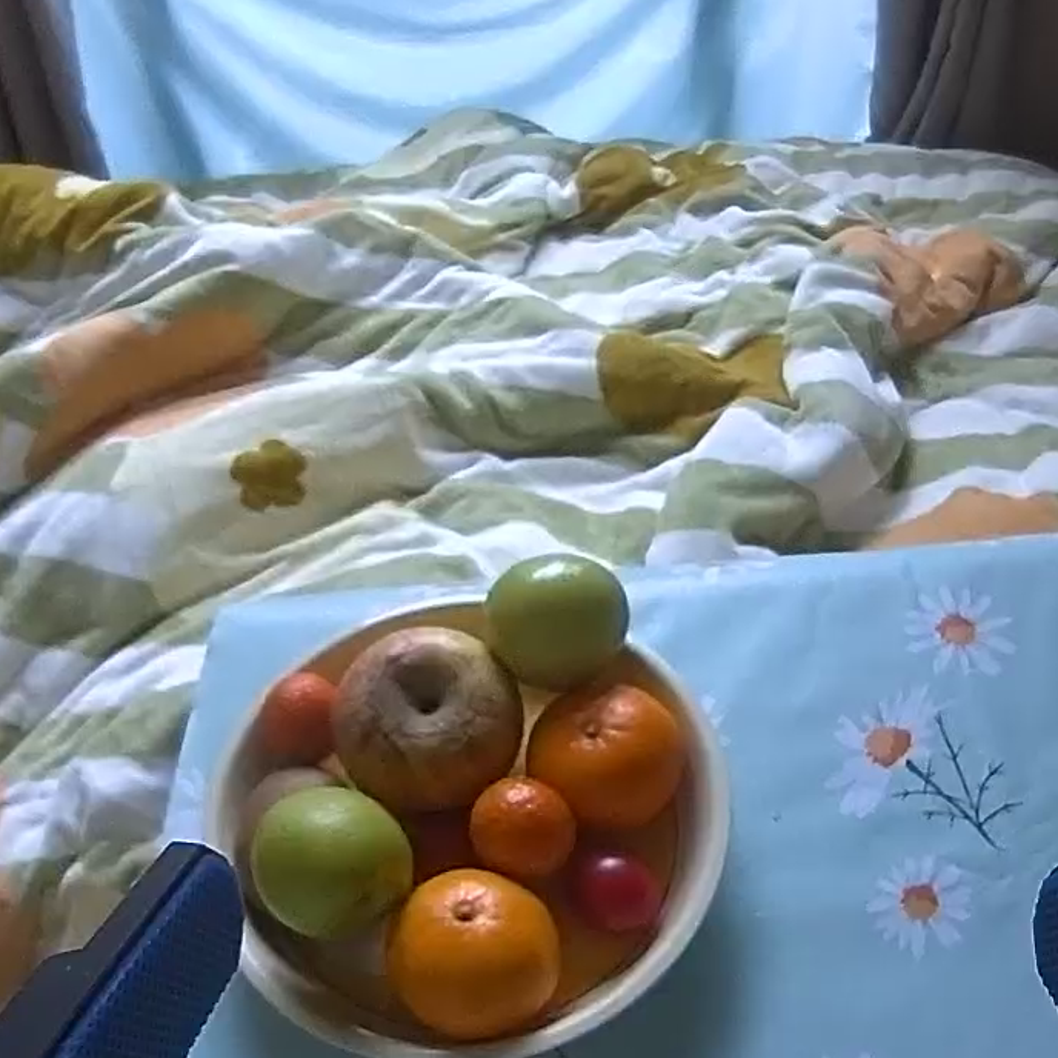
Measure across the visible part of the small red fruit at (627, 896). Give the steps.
Real size ≈ 3.2 cm
Edges: (573, 878), (660, 907)
Apparent size = √((660 − 573)² + (907 − 878)²) = 92 px
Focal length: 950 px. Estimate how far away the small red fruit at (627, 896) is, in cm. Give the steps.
Depth = focal length × real size / apparent size = 950 × 3.2 / 92 = 33.0 cm
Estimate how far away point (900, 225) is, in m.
1.110
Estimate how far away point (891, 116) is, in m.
1.386
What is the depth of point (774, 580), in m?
0.455
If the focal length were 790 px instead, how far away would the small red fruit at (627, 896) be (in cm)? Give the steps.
Depth = focal length × real size / apparent size = 790 × 3.2 / 92 = 27.5 cm
